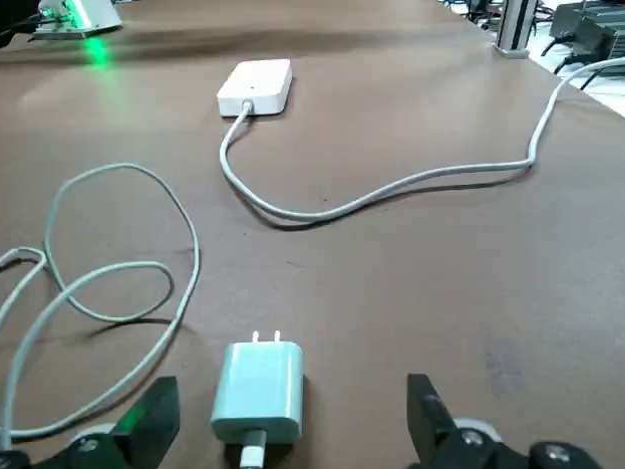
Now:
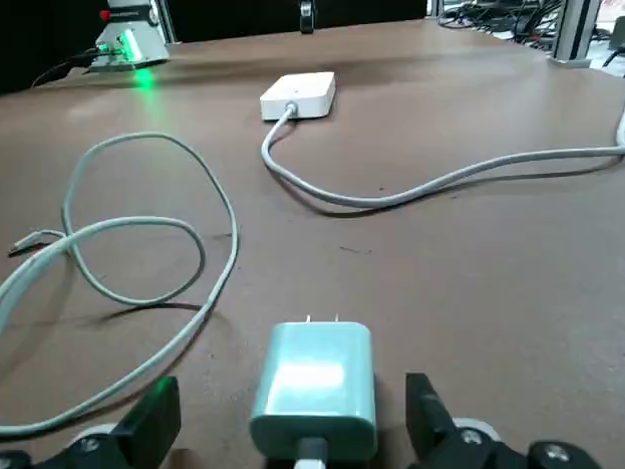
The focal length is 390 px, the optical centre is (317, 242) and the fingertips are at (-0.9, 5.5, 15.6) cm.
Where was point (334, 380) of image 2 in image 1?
[270, 390]
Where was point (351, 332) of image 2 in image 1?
[285, 351]
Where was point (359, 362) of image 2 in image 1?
[290, 375]
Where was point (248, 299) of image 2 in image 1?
[210, 311]
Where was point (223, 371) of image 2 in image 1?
[191, 375]
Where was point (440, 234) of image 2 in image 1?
[370, 248]
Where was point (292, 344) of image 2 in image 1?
[240, 362]
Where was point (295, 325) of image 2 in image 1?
[243, 345]
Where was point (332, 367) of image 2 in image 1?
[269, 379]
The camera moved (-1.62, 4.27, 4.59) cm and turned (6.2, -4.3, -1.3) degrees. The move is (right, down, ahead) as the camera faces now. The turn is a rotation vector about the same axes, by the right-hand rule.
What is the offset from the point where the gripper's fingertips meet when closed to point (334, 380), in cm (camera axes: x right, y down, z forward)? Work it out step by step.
Same point in image 1: (270, 390)
Lens distortion: small
Corrected for the turn = (270, 390) rotated by (-6.2, 4.3, 1.3) degrees = (294, 439)
Disparity in y = 439 - 380 = 59 px
Pixels from centre = 439 - 242 = 197 px
Depth = (focal length * move down - pixels from centre * move ahead) / disparity = (390 * 4.27 - 197 * 4.59) / 59 = (1665.3 - 904.23) / 59 = 761.07 / 59 = 12.9 cm
Right of the camera = (x - centre x) * depth / focal length = (334 - 317) * 12.9 / 390 = 0.6 cm
Down from the camera = (y - centre y) * depth / focal length = (380 - 242) * 12.9 / 390 = 4.6 cm
From the fingertips = (right, down, depth) - fingertips = (0.6, 4.6, 12.9) - (-0.9, 5.5, 15.6) = (1.5, -0.9, -2.7) cm
Between the fingers? maybe
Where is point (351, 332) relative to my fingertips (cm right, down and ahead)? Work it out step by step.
Same point in image 1: (285, 351)
Lens distortion: small
Corrected for the turn = (285, 351) rotated by (-6.2, 4.3, 1.3) degrees = (311, 397)
Disparity in y = 397 - 332 = 65 px
Pixels from centre = 397 - 242 = 155 px
Depth = (focal length * move down - pixels from centre * move ahead) / disparity = (390 * 4.27 - 155 * 4.59) / 65 = (1665.3 - 711.45) / 65 = 953.85 / 65 = 14.7 cm
Right of the camera = (x - centre x) * depth / focal length = (351 - 317) * 14.7 / 390 = 1.3 cm
Down from the camera = (y - centre y) * depth / focal length = (332 - 242) * 14.7 / 390 = 3.4 cm
From the fingertips = (right, down, depth) - fingertips = (1.3, 3.4, 14.7) - (-0.9, 5.5, 15.6) = (2.2, -2.1, -0.9) cm
Between the fingers? no
